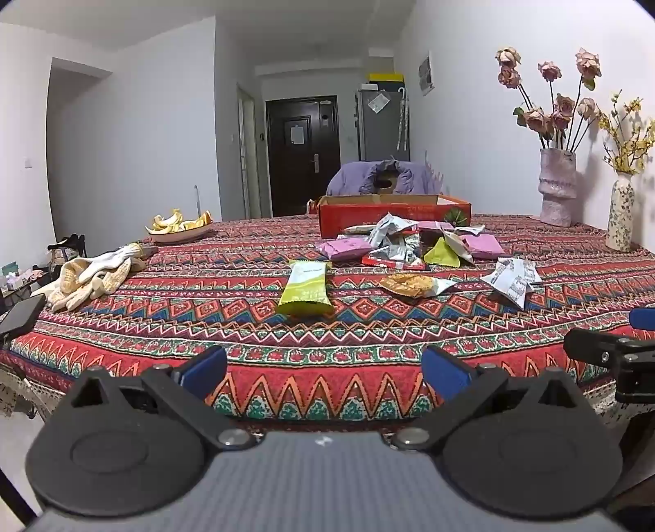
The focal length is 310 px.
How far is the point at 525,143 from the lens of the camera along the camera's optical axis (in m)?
1.011

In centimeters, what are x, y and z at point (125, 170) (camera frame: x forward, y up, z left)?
(272.2, 113.3, 221.9)

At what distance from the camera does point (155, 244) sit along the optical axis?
69.0 centimetres

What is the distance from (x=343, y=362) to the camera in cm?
22.9

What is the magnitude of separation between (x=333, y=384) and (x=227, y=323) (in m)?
0.143

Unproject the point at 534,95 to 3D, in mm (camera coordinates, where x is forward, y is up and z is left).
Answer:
(851, 706, -830)

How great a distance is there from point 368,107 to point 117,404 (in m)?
3.419

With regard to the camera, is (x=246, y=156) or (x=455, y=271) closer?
(x=455, y=271)

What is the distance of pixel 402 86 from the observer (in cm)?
285.9

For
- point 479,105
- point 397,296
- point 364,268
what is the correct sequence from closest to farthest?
point 397,296
point 364,268
point 479,105

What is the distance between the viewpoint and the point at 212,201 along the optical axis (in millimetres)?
2868

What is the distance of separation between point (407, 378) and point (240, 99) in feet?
13.783

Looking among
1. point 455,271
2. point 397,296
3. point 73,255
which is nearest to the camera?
point 397,296

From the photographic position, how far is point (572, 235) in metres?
0.604

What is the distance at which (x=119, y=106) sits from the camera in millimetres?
2466

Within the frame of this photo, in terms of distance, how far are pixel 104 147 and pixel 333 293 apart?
3.703 meters

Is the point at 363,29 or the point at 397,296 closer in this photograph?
the point at 397,296

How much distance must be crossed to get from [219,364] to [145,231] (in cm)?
348.9

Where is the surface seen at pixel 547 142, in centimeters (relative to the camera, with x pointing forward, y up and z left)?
(66.6, 38.6, -65.6)

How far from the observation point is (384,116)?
2949 millimetres

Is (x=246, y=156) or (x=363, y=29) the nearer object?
(x=363, y=29)

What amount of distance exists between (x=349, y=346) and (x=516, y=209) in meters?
1.300

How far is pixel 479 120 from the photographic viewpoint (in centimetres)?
139.7
